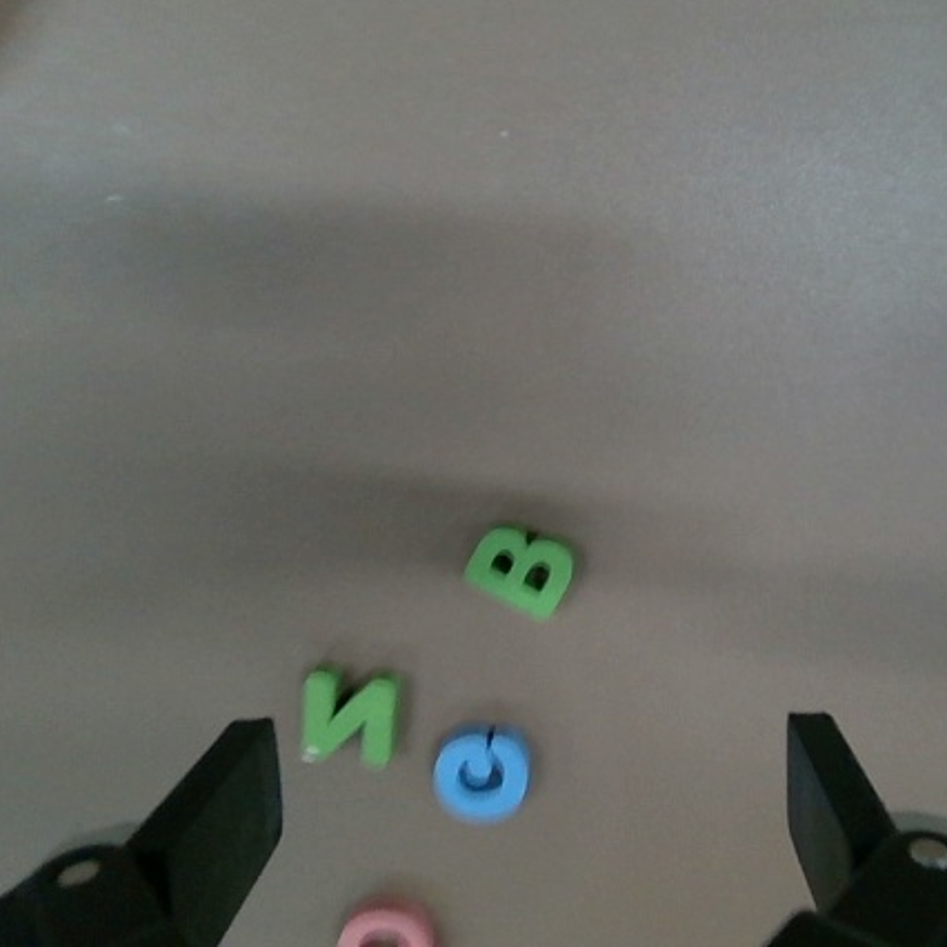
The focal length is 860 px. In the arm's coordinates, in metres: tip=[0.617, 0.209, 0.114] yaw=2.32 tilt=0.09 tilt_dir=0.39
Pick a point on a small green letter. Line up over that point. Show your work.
Small green letter: at (519, 567)
Where the gripper would land: (564, 529)
Gap right in the picture ≈ -0.015 m
Gap up in the picture ≈ -0.010 m
Picture right, in the arm's axes = (cos(yaw), sin(yaw)) = (cos(2.32), sin(2.32)) = (-0.681, 0.732)
Picture up, in the arm's axes = (-sin(yaw), cos(yaw)) = (-0.732, -0.681)
Move = gap right * picture right + gap up * picture up = -0.015 * (-0.681, 0.732) + (-0.010) * (-0.732, -0.681) = (0.018, -0.004) m
Goal = tip + move = (0.617, 0.209) + (0.018, -0.004) = (0.635, 0.205) m
Length of the move = sqrt(0.018^2 + (-0.004)^2) = 0.018 m
Lined up already (within 0.02 m)? 0.018 < 0.02, so yes
